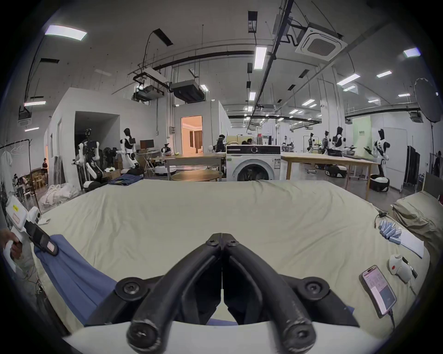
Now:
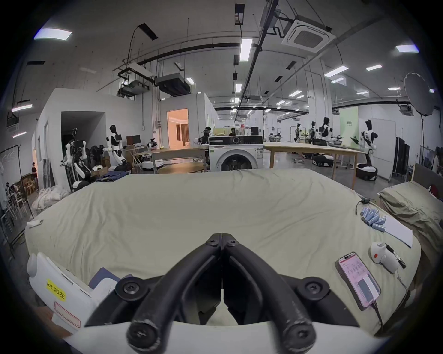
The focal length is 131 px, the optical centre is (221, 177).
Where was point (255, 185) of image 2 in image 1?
[278, 198]
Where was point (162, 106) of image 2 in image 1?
[176, 112]
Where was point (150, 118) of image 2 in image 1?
[164, 123]
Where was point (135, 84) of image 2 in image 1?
[150, 88]
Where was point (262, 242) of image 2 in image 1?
[293, 259]
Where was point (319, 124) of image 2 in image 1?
[332, 133]
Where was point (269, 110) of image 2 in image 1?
[282, 119]
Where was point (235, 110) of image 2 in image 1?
[248, 118]
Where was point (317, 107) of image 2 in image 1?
[330, 116]
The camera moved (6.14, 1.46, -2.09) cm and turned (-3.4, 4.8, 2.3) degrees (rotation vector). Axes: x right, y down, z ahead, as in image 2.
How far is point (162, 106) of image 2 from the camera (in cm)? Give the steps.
Match in image 1: (176, 112)
Lens distortion: too large to triangulate
Estimated depth: about 566.6 cm
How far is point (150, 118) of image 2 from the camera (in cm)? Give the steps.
Match in image 1: (164, 123)
Lens distortion: too large to triangulate
Estimated depth: about 520.3 cm
